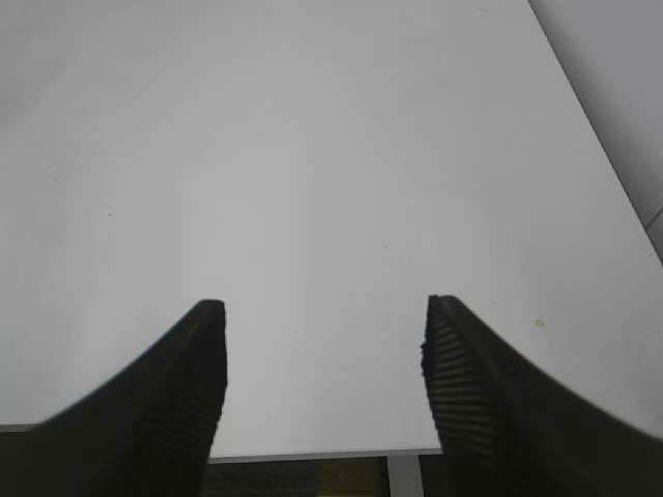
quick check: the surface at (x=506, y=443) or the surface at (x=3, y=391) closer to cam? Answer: the surface at (x=506, y=443)
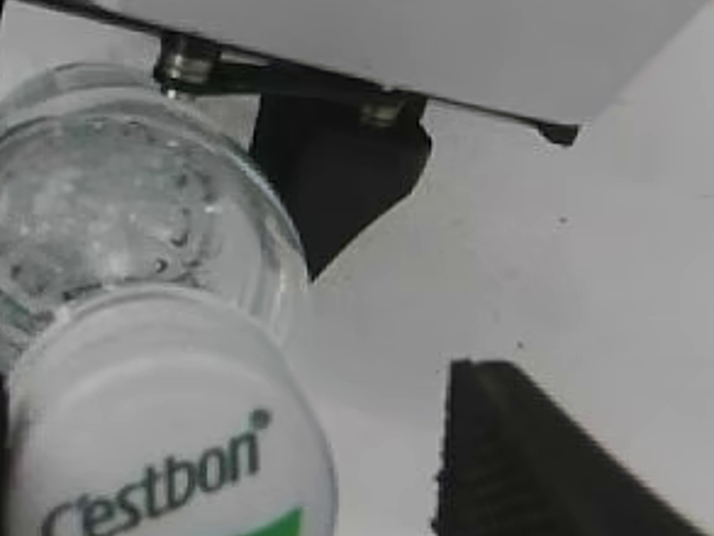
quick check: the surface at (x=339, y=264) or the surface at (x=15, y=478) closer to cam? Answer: the surface at (x=15, y=478)
